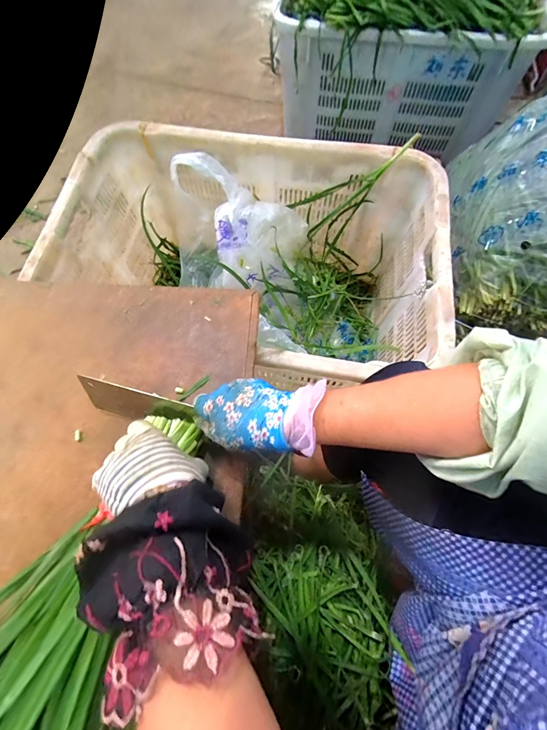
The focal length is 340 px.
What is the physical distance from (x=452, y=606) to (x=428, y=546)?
2.36 inches

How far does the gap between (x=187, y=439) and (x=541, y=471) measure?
306mm

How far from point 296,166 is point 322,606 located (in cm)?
75.6

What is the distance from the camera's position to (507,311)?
624mm

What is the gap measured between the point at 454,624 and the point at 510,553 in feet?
0.33

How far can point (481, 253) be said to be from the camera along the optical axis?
2.082ft

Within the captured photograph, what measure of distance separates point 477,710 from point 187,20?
2037 mm

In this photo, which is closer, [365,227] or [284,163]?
[284,163]

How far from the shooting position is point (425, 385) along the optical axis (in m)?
0.28

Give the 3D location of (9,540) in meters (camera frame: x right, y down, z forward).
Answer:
(-0.292, 0.194, 0.375)

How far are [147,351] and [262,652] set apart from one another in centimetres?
44.6

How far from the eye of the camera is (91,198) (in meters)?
0.65

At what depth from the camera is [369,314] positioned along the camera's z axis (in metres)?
0.86

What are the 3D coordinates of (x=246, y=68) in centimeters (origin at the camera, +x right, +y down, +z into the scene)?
(-9.6, -106.7, 121.7)

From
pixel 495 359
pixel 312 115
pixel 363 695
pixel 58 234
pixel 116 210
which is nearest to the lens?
pixel 495 359

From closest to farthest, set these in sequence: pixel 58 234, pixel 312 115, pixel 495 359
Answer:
1. pixel 495 359
2. pixel 58 234
3. pixel 312 115

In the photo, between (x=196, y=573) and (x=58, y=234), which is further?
(x=58, y=234)

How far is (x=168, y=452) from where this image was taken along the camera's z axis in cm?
32.4

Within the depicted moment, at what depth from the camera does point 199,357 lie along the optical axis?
45.4cm

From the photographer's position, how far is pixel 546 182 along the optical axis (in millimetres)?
592

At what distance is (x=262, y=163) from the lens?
0.66 metres

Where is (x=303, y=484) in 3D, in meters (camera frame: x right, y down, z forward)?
(0.058, 0.233, 0.658)

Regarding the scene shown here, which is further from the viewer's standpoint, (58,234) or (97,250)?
(97,250)
